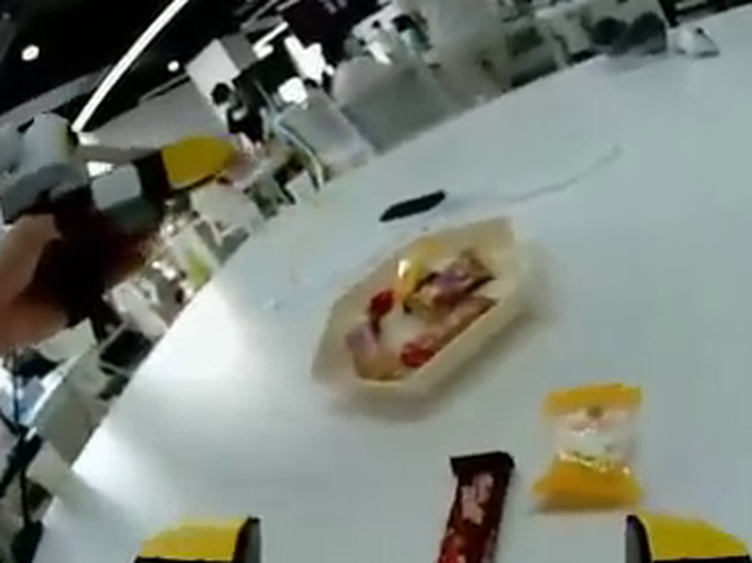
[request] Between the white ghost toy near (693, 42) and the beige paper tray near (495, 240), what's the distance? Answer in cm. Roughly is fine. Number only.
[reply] 53
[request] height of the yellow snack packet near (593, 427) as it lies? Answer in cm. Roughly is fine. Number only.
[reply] 2
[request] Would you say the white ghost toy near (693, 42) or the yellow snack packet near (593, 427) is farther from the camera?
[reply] white ghost toy
